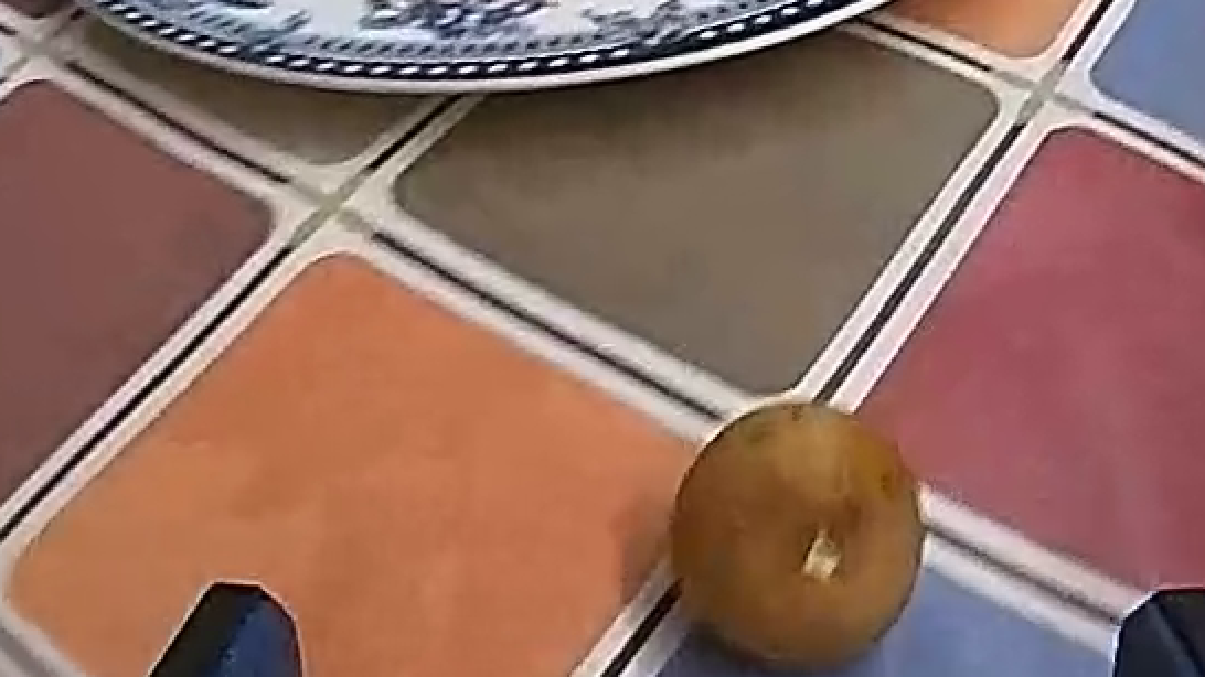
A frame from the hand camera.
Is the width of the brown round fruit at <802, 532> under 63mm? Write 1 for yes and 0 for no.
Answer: 1
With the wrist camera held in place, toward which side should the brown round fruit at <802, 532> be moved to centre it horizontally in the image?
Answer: Left
